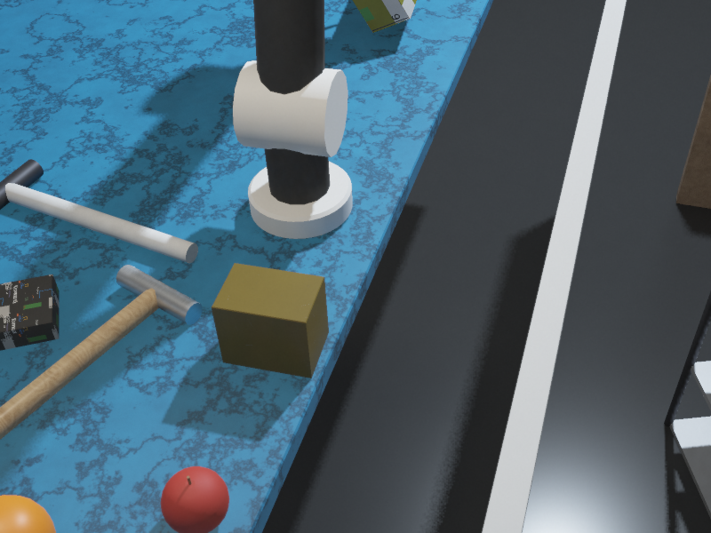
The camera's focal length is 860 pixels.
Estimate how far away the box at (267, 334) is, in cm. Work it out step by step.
Physical span ≈ 10.6 cm
Endpoints: (262, 369), (278, 270)
Span in pixels = √((278 − 262)² + (369 − 270)²) = 100 px
Distance from the camera = focal length × physical span / span in pixels = 860 × 10.6 / 100 = 91.2 cm
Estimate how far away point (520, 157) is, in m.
2.47
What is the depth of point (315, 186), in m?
1.03
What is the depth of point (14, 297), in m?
0.95
